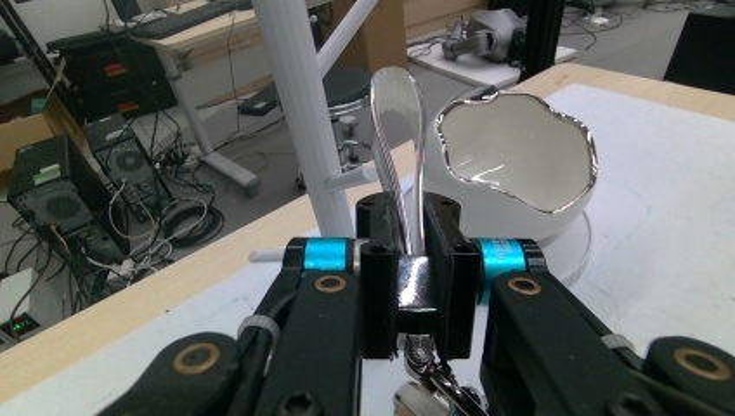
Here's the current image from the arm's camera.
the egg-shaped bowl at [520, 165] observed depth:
33 cm
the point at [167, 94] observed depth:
237 cm
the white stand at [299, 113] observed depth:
17 cm
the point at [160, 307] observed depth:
35 cm
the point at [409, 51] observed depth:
263 cm
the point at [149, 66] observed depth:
224 cm
